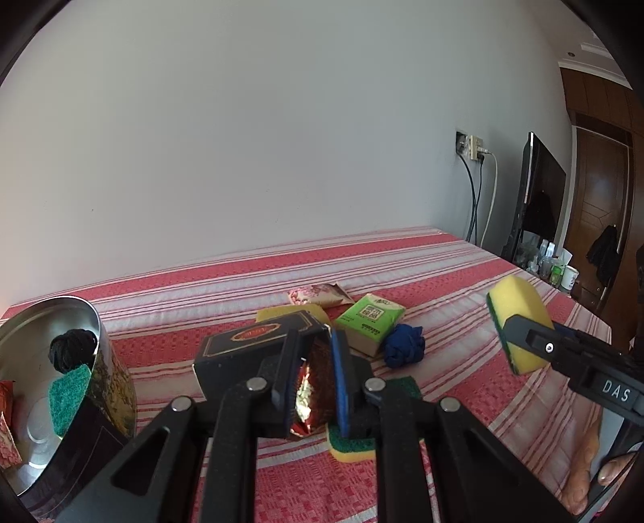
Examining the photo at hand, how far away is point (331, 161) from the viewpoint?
0.44 metres

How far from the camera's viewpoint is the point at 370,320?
0.22 metres

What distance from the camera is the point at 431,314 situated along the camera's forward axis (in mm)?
270

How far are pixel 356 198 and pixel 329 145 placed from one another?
0.13m

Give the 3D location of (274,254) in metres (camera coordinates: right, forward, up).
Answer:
(-0.072, 0.428, 0.037)

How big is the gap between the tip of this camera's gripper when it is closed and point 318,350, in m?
0.008

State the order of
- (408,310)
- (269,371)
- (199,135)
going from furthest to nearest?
(199,135) → (408,310) → (269,371)

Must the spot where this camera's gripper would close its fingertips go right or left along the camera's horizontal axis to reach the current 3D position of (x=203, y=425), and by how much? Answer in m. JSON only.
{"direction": "left", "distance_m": 0.035}

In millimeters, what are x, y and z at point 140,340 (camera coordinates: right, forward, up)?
(-190, 213, -72)

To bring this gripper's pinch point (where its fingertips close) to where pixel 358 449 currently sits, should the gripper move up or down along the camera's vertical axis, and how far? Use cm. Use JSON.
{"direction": "down", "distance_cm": 6.2}

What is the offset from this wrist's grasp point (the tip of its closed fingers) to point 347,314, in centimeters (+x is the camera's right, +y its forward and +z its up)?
(3.1, 10.0, -0.2)

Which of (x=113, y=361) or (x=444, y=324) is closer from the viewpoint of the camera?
(x=113, y=361)

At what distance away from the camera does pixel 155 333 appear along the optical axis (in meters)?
0.23

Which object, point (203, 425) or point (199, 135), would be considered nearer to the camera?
point (203, 425)

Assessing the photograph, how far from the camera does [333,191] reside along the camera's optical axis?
467mm

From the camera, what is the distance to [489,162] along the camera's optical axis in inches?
25.49

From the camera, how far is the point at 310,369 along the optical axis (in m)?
0.12

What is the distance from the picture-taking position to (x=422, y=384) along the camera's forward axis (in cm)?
18.1

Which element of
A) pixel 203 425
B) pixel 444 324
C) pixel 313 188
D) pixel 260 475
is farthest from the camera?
pixel 313 188

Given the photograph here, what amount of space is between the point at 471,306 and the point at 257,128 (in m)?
0.43

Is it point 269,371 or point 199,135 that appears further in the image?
point 199,135

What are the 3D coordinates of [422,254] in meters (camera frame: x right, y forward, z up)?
(0.205, 0.437, 0.038)

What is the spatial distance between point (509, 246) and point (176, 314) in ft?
3.09

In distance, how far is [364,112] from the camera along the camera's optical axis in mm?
416

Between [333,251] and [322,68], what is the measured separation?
357 millimetres

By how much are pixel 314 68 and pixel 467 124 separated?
529mm

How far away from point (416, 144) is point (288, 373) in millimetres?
606
